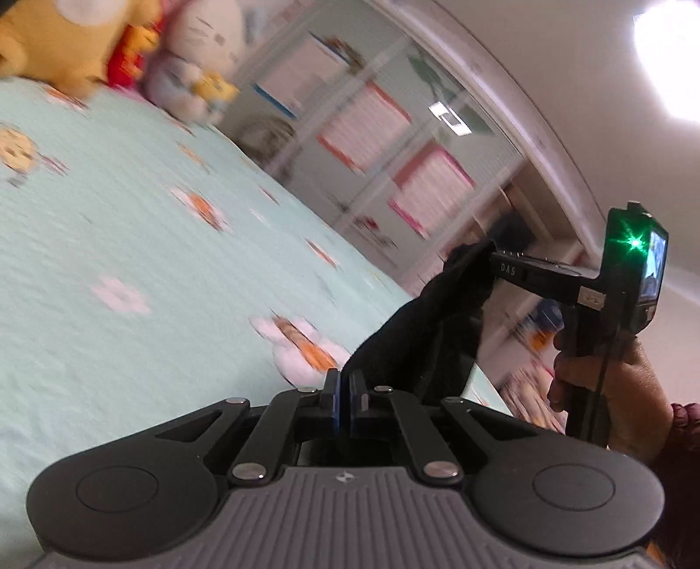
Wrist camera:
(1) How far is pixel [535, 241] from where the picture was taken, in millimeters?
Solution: 3257 mm
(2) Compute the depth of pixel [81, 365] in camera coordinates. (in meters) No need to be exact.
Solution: 0.15 m
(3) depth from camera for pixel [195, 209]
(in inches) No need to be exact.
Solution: 19 in
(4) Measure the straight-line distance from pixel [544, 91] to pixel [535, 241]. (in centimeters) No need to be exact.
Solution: 182 cm
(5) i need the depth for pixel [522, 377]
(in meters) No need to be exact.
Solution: 1.78 m
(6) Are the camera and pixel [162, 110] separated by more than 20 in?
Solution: yes
